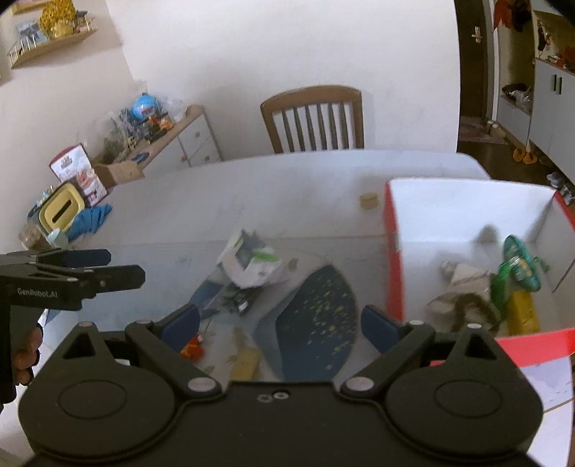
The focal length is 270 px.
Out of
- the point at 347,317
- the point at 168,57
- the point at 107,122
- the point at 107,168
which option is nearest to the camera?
the point at 347,317

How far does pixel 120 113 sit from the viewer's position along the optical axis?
1.004 metres

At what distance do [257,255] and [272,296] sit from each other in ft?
0.231

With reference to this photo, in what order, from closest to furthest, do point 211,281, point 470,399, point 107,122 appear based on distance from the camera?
point 470,399
point 211,281
point 107,122

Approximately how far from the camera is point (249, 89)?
111.6 centimetres

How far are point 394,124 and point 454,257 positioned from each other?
1053 millimetres

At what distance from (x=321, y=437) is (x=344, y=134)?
1.271 metres

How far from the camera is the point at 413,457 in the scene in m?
0.033

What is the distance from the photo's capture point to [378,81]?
0.991 m

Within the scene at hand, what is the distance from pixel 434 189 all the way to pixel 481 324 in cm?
17.6

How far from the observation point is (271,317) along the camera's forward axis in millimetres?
340

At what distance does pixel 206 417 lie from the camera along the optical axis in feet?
0.149

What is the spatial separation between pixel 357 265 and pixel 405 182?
0.133 meters

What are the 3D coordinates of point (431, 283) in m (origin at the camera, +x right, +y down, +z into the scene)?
(0.196, 0.049, 0.312)

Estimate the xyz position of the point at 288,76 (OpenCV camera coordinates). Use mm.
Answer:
(25, -777, 1049)

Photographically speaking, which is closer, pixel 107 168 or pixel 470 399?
pixel 470 399

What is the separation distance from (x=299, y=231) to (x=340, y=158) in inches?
9.78

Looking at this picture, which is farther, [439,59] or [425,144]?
[425,144]

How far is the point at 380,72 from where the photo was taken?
3.148 ft

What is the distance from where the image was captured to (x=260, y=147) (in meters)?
1.341

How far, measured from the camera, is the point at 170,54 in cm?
98.5

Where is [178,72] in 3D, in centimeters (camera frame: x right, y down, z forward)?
(-51.9, -87.2, 106.1)

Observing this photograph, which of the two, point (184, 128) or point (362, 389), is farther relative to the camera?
point (184, 128)
